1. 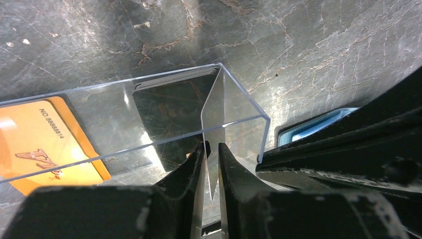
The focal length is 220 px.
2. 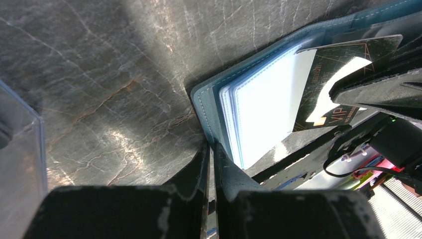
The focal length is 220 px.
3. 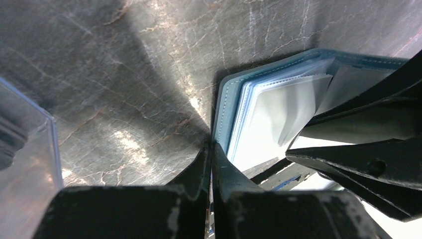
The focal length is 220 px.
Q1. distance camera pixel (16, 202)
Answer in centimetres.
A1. 9.8 cm.

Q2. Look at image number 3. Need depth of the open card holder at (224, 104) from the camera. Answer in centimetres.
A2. 12.1 cm.

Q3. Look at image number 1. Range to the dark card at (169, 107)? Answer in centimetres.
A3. 15.1 cm.

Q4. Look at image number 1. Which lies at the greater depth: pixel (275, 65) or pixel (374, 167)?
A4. Pixel (275, 65).

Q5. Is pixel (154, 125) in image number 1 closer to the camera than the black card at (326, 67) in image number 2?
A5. No.

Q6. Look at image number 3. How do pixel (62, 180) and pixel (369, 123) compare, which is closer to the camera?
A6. Pixel (62, 180).

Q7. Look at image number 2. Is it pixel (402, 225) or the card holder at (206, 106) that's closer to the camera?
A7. The card holder at (206, 106).

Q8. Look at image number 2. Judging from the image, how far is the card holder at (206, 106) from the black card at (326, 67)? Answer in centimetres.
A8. 7.8 cm.

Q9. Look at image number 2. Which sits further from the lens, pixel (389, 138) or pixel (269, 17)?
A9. Pixel (389, 138).

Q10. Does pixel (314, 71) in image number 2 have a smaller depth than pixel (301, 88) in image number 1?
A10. Yes.

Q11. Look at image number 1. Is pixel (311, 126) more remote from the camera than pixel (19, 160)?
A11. Yes.

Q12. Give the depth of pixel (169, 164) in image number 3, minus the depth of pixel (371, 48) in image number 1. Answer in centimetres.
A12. -4.5 cm.

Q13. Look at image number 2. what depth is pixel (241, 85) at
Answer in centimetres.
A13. 10.9 cm.

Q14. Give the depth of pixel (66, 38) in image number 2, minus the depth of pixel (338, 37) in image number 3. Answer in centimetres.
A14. -7.1 cm.

